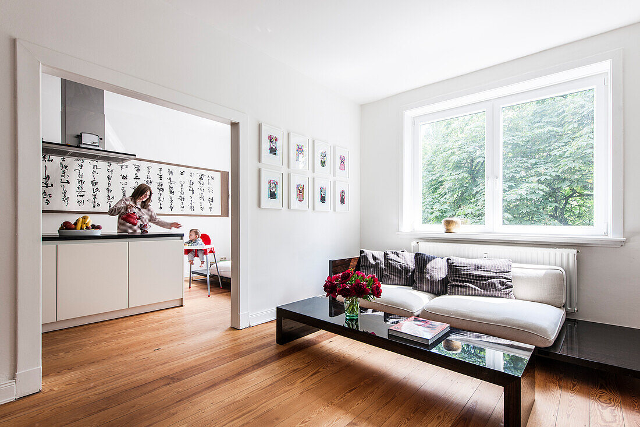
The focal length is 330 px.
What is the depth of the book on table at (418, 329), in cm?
211.3
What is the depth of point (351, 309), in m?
2.416
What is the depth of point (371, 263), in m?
3.715
